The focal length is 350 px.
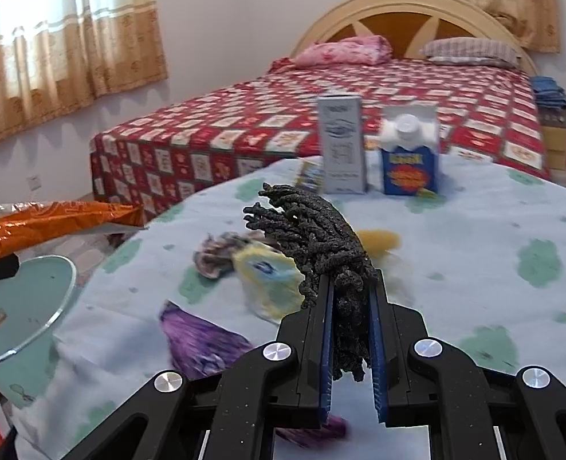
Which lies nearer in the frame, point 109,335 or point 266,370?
point 266,370

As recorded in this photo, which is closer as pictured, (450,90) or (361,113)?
(361,113)

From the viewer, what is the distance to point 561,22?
4.861 ft

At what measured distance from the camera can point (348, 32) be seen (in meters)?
2.42

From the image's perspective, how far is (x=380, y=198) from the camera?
434 millimetres

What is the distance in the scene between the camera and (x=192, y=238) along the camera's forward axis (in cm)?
41.8

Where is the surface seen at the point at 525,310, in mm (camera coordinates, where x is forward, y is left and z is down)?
(224, -184, 69)

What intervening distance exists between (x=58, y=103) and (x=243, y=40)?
74.21 inches

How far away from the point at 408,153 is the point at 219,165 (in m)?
0.60

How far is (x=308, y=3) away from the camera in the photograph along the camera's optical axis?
8.283ft

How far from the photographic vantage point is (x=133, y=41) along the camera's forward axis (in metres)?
2.14

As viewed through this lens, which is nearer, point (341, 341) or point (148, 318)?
point (341, 341)

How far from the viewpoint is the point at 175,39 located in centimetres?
245.9

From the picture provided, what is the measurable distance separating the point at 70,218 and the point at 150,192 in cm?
106.9

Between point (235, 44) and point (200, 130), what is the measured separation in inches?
96.04

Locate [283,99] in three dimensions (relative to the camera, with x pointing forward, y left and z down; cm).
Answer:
(124.1, 0.6, -47.6)

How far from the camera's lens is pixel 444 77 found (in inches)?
54.21

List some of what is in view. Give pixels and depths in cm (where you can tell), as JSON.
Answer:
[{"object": "dark knitted rag", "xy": [316, 238]}, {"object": "wrapper", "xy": [47, 220], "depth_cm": 21.2}]
